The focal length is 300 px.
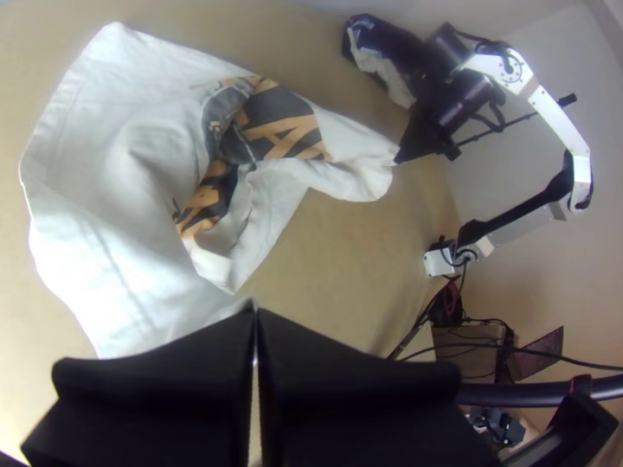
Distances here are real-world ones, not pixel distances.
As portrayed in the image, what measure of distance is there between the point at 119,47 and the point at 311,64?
0.36 m

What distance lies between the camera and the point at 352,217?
1.588 ft

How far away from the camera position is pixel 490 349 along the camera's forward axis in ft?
2.70

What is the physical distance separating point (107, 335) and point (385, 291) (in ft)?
1.40

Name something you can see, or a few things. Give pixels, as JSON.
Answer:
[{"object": "shirt", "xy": [112, 216]}]

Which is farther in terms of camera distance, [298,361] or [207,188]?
[207,188]

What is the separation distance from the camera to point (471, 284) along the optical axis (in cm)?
151.3

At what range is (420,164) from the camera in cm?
71.7

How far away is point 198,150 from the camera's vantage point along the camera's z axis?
298mm

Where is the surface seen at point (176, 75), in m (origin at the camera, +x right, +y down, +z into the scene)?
(-0.169, -0.213, 0.326)

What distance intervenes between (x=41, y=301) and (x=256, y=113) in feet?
1.08

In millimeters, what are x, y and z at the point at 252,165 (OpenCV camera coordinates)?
(-72, -85, 359)

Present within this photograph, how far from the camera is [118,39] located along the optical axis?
273mm

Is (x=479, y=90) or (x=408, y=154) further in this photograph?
(x=408, y=154)

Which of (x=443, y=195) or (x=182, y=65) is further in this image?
(x=443, y=195)

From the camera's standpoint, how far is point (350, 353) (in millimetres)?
62

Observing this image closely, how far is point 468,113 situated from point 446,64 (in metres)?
0.08

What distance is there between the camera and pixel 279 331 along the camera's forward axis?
76 millimetres
